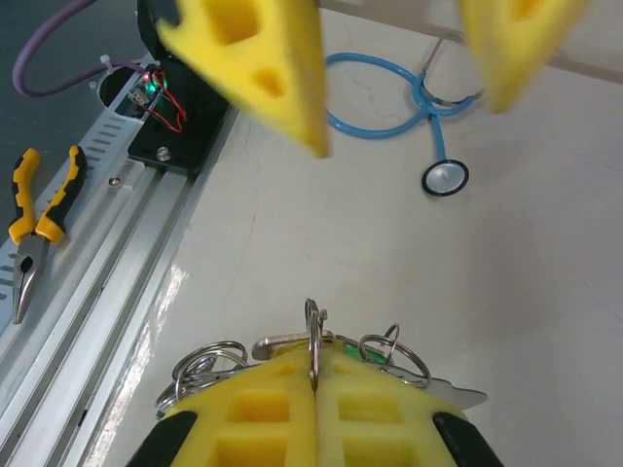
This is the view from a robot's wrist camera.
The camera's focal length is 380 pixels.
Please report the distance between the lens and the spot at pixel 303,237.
344 millimeters
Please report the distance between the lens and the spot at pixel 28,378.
255 millimeters
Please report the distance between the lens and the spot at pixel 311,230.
350 millimeters
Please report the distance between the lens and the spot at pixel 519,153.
447 millimeters
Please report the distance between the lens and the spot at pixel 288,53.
72 millimeters
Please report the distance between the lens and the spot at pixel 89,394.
256 millimeters
